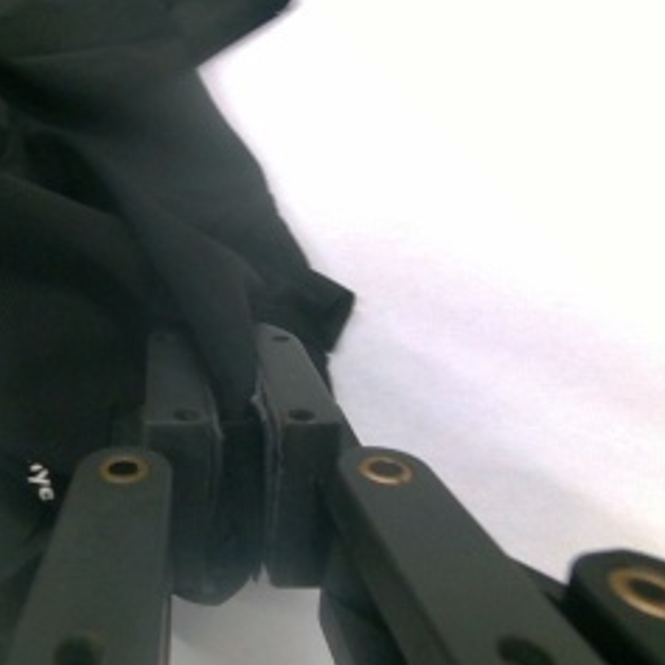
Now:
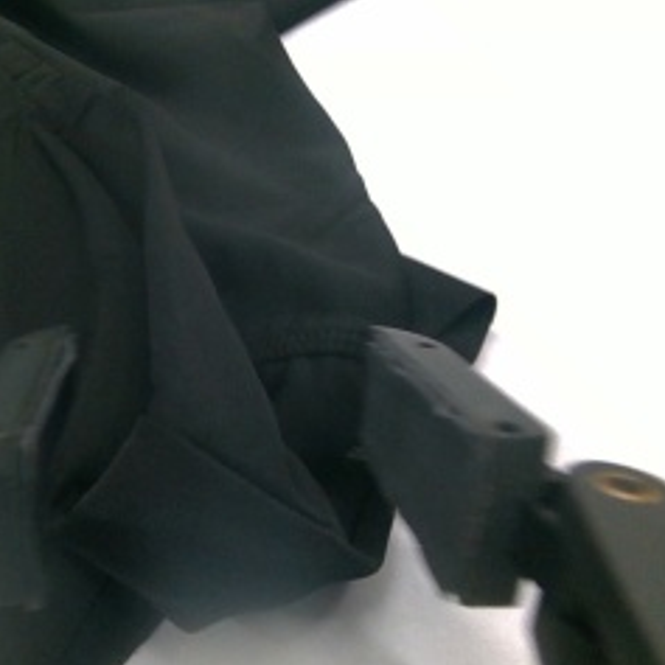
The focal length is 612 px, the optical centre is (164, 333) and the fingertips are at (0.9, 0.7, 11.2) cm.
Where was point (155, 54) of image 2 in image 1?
[77, 90]
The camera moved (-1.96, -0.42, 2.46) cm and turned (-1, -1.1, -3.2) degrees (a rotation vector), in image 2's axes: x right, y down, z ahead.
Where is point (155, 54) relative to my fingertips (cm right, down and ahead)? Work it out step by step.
Same point in image 1: (77, 90)
Lens distortion: small
Without the rotation = (77, 90) rotated by (1, 1.1, 3.2) degrees = (102, 74)
Shift in x = 102 - 155 = -53 px
Pixels from centre = 102 - 164 = -62 px
Depth = (focal length * move right - pixels from centre * move ahead) / shift = (612 * (-1.96) - (-62) * 2.46) / (-53) = (-1199.52 - (-152.52)) / (-53) = -1047 / (-53) = 19.8 cm
Right of the camera = (x - centre x) * depth / focal length = (155 - 164) * 19.8 / 612 = -0.3 cm
Down from the camera = (y - centre y) * depth / focal length = (54 - 333) * 19.8 / 612 = -9.0 cm
Offset = (right, down, depth) - fingertips = (-0.3, -9.0, 19.8) - (0.9, 0.7, 11.2) = (-1.2, -9.7, 8.6) cm
Between the fingers? no
